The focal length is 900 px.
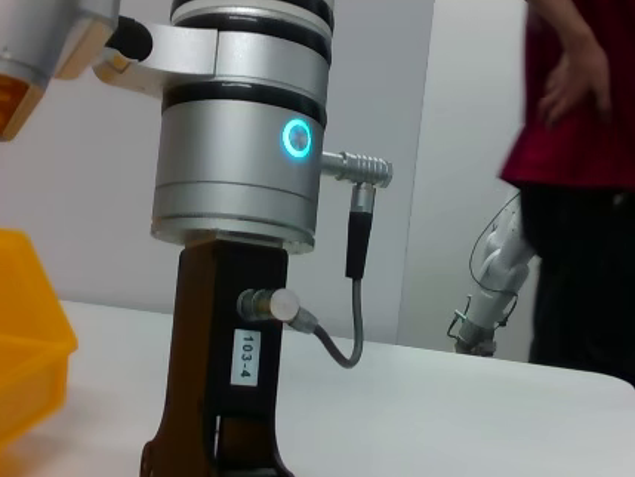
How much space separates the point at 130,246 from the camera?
0.850 meters

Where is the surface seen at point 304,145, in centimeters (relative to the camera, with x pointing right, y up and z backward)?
(-0.4, 3.0, -29.0)

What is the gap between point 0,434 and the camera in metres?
0.434

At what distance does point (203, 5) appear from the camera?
0.937ft

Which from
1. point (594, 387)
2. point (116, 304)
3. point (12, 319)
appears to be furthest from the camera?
point (116, 304)

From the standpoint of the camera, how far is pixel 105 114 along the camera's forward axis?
32.90 inches

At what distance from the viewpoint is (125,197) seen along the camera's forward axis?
2.771 ft

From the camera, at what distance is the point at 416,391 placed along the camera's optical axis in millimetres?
672

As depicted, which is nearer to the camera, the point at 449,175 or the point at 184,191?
the point at 184,191

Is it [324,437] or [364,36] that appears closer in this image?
[324,437]

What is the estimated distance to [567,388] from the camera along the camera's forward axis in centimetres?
71.7

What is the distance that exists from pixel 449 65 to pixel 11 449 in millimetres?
1978

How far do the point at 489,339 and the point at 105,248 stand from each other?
1.357 meters

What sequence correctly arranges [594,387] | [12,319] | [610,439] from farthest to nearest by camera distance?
1. [594,387]
2. [610,439]
3. [12,319]

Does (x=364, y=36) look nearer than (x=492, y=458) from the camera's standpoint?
No

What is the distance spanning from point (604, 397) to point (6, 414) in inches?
18.12

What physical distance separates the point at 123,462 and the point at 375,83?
0.426 m

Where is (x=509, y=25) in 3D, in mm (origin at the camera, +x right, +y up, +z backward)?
(476, 527, -2290)

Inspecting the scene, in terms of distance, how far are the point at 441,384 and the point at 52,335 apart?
1.046 feet

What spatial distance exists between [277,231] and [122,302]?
0.604 metres

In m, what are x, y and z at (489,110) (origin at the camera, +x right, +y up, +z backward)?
(0.436, 0.326, -2.336)

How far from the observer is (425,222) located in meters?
2.416

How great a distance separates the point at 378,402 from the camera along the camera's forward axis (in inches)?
25.26
